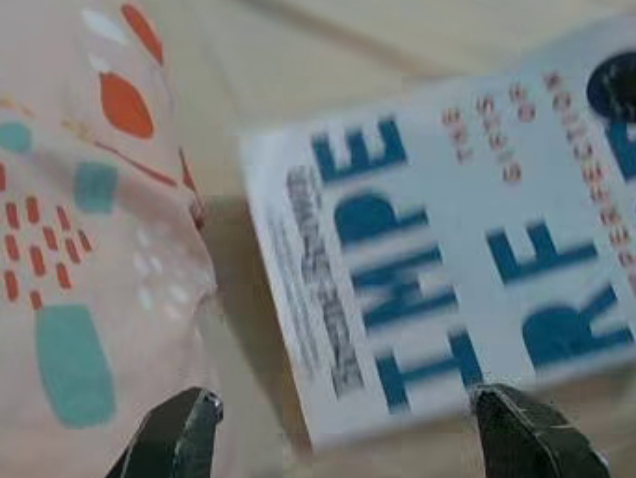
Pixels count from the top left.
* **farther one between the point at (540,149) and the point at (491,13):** The point at (491,13).
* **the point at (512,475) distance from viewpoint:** 9.8 cm.
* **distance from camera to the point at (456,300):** 33.8 cm.
